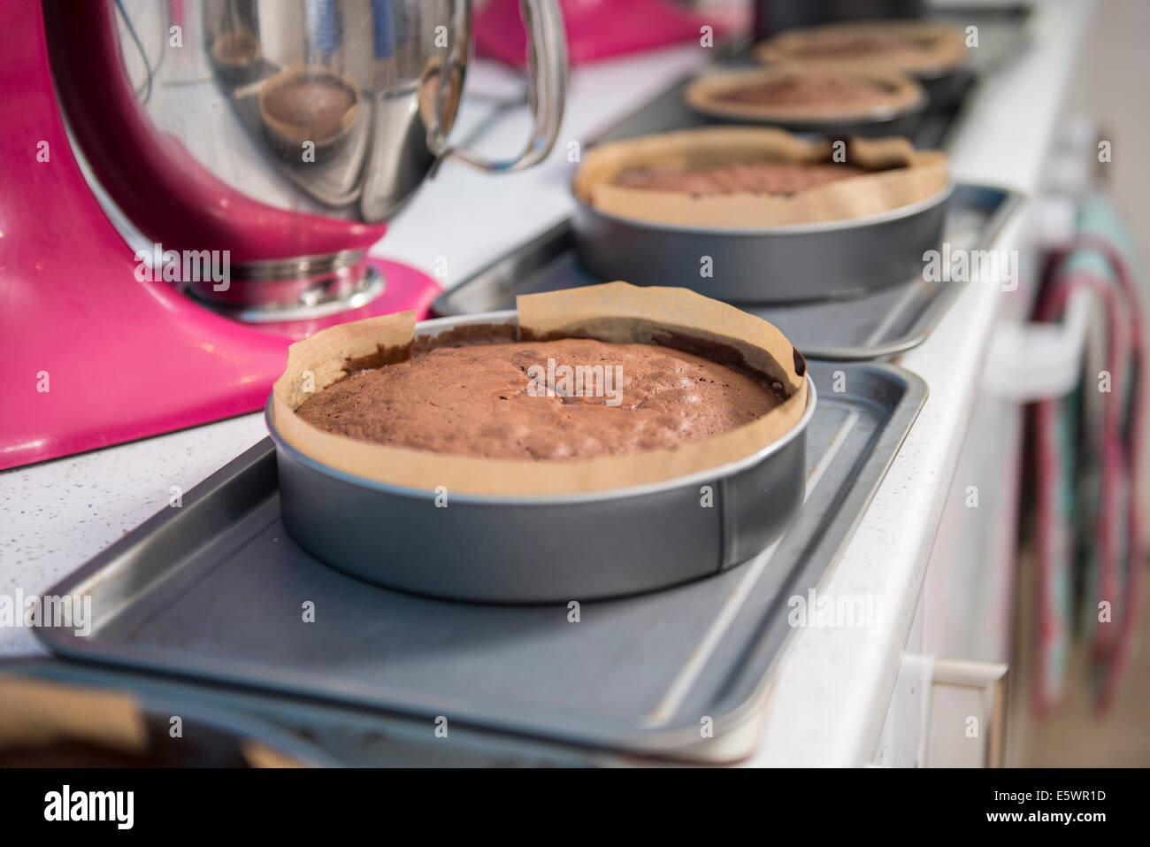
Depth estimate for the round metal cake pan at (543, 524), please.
28.1 inches.
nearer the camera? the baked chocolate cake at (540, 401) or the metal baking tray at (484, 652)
The metal baking tray.
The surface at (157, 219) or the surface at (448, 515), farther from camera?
The surface at (157, 219).
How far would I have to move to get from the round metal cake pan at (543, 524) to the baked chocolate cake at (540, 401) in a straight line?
4.7 inches.
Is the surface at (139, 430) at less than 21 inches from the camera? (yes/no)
No.
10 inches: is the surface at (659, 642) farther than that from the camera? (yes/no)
Yes.
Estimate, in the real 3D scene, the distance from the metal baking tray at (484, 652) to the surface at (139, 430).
11.4 inches.
